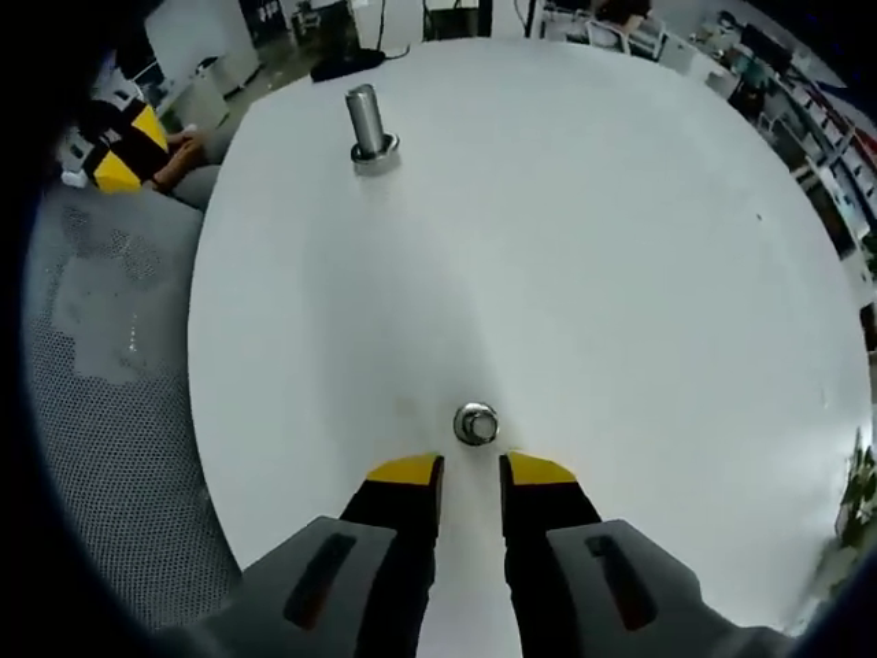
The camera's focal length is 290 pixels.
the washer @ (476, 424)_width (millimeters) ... 21
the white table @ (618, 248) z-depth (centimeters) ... 16.5
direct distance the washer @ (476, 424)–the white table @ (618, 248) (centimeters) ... 14.1
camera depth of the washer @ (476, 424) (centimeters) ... 13.3
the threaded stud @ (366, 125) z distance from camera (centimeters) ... 15.0
